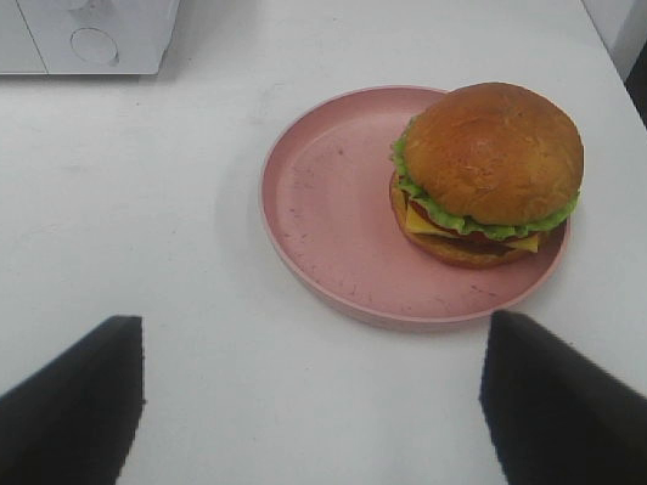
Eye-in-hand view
### Say the depth of the pink plate at pixel (326, 206). (in meters) Round it.
0.43 m.

### does the point at (136, 274) exceed 0.27 m in distance from the camera
Yes or no?
Yes.

### Say the depth of the point at (172, 268). (in meters) Round it.
0.41 m.

### Tell me the distance from the viewpoint to the point at (84, 381). (in meters) Round it.
0.09 m.

### depth of the point at (438, 180)
(in meters) Round it.
0.35 m.

### How much distance separates the camera from the point at (574, 242)? (in meters) Round it.
0.42 m.

